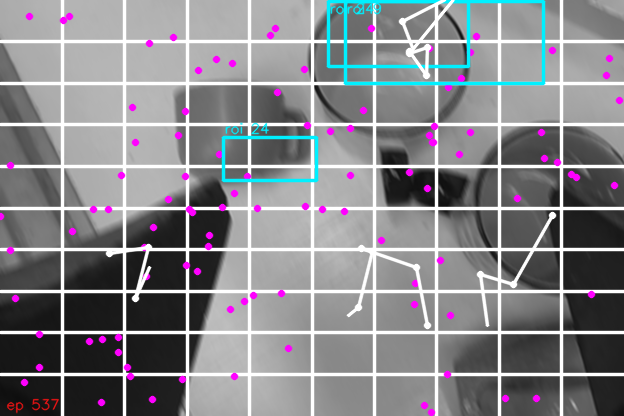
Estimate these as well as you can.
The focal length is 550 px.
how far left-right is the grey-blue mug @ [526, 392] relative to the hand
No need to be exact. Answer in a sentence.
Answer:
The arm's lateral step to align the jaws with the grey-blue mug @ [526, 392] is 68 mm right.
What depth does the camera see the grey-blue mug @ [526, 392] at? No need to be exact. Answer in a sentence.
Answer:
From the viewpoint of this photo, the grey-blue mug @ [526, 392] is 272 mm away.
